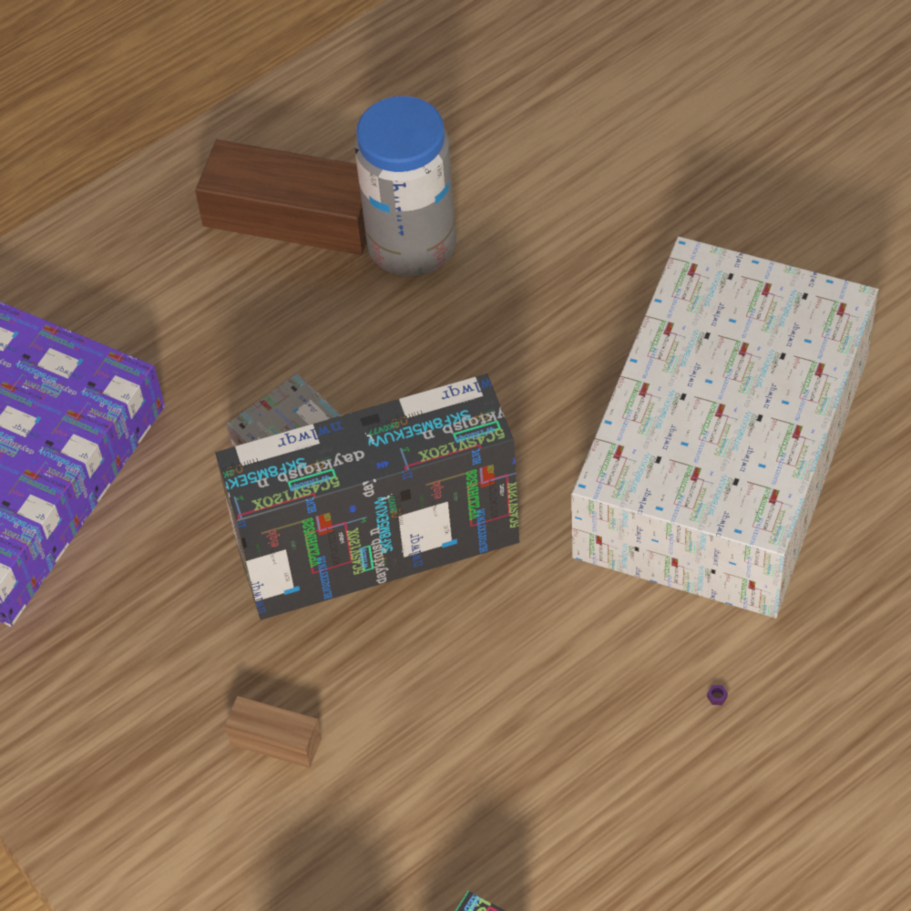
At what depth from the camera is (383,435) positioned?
1.738m

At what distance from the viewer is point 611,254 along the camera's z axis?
6.544 ft

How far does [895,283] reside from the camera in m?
1.964

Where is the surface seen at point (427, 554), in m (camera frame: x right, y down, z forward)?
(-0.021, 0.073, 1.821)

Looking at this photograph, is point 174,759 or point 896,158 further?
point 896,158

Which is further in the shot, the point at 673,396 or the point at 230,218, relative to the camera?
the point at 230,218

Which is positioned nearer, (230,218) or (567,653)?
(567,653)

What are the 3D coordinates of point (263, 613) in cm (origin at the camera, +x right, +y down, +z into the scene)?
(-14.2, 11.7, 181.7)

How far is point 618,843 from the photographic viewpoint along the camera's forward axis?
1.713 m

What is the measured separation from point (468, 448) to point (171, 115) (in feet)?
4.651

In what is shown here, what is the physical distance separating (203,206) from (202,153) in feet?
0.283

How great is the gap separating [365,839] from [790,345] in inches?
18.89

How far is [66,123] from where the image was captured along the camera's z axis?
3037 mm

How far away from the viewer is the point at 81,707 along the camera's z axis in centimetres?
179.2

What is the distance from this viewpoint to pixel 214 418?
192.6cm

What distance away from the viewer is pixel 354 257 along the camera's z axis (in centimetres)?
200.6

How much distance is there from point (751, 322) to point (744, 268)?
0.051 m

